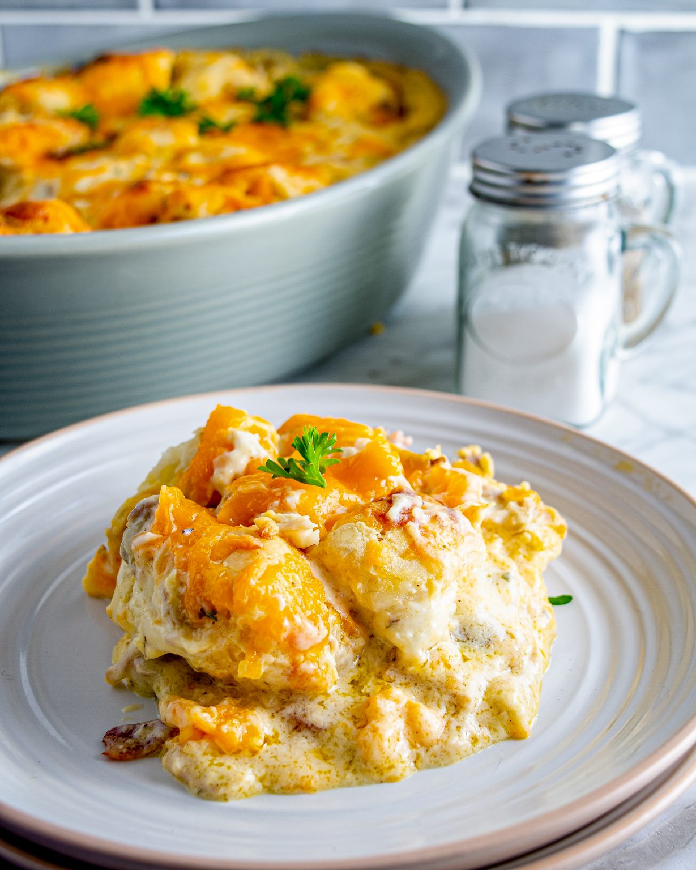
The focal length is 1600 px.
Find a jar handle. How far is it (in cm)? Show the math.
Pixel: (660, 288)
Edge pixels: (633, 349), (658, 227)
Span in the image = √((658 − 633)² + (349 − 227)²) = 125 px
Physical span ≈ 4.3 cm
Depth = focal length × physical span / span in the image = 1600 × 4.3 / 125 = 55.0 cm
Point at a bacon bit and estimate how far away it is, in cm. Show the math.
Pixel: (136, 740)
Edge pixels: (102, 753), (178, 730)
Span in the image = √((178 − 102)² + (753 − 730)²) = 79 px
Physical span ≈ 1.8 cm
Depth = focal length × physical span / span in the image = 1600 × 1.8 / 79 = 36.5 cm
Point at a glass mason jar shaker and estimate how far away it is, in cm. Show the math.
Pixel: (551, 277)
Edge pixels: (548, 415), (553, 133)
Span in the image = √((553 − 548)² + (415 − 133)²) = 282 px
Physical span ≈ 9.1 cm
Depth = focal length × physical span / span in the image = 1600 × 9.1 / 282 = 51.6 cm
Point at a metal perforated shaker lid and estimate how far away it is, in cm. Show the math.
Pixel: (543, 170)
Edge pixels: (472, 170), (616, 171)
Span in the image = √((616 − 472)² + (171 − 170)²) = 144 px
Physical span ≈ 4.5 cm
Depth = focal length × physical span / span in the image = 1600 × 4.5 / 144 = 50.0 cm
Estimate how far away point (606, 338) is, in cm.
51.8
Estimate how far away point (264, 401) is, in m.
0.477
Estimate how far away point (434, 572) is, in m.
0.367
